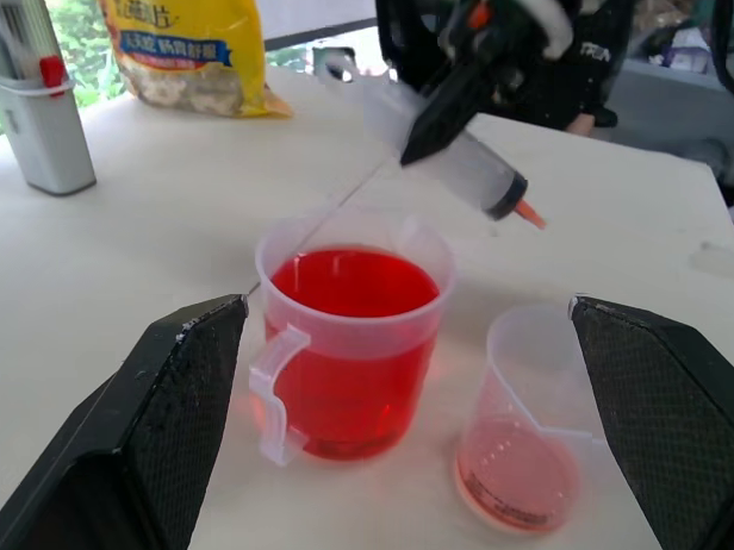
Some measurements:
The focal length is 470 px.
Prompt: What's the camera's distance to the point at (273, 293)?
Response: 187 millimeters

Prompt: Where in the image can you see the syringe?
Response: (453, 150)

